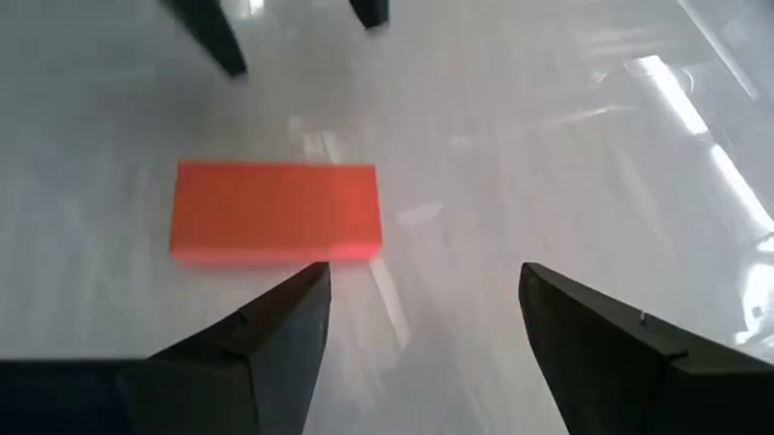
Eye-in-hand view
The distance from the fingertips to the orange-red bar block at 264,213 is 55 millimetres.
